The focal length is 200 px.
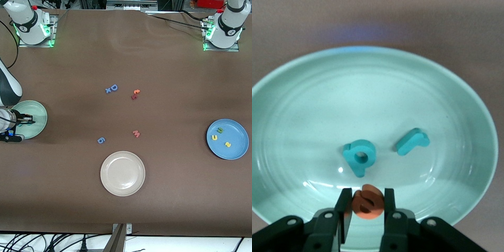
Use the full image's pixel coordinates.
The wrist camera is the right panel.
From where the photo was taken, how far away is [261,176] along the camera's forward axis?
6.50 inches

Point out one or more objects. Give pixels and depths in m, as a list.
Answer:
- green plate (276, 121): 0.149 m

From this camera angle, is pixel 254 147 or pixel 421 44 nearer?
pixel 421 44

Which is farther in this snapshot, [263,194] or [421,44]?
[263,194]

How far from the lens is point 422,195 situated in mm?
195

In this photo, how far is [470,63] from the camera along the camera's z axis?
13.8cm

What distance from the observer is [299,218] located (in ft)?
0.377

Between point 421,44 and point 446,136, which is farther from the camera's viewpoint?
point 446,136

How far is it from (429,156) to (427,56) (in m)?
0.083

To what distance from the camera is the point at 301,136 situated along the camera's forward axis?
0.527 feet

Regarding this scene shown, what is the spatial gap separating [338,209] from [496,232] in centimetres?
21.8

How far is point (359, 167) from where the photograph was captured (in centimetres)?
16.8

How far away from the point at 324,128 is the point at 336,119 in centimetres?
1.2

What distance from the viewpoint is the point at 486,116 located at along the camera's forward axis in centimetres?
13.1

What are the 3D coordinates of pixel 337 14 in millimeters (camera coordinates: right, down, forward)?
(-24, -67, 122)

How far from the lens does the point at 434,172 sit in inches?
7.13

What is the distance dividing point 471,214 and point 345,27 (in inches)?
8.83

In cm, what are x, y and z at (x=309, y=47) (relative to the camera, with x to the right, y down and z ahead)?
(-4.4, -5.0, 13.2)
